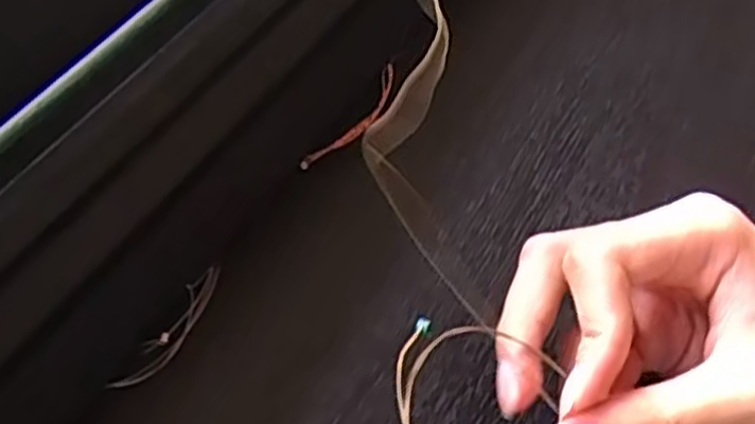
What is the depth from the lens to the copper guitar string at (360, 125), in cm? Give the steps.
Opposite edges: (394, 65), (301, 170)
Physical size across the view ≈ 5.6 cm
Size in pixels = √((394 − 301)² + (170 − 65)²) = 140 px
Focal length ≈ 800 px
Depth = focal length × physical size ÷ size in pixels = 800 × 5.6 ÷ 140 = 32.0 cm
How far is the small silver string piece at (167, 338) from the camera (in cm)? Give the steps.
Opposite edges: (219, 266), (121, 388)
Physical size across the view ≈ 5.2 cm
Size in pixels = √((219 − 121)² + (388 − 266)²) = 156 px
Depth = focal length × physical size ÷ size in pixels = 800 × 5.2 ÷ 156 = 26.7 cm
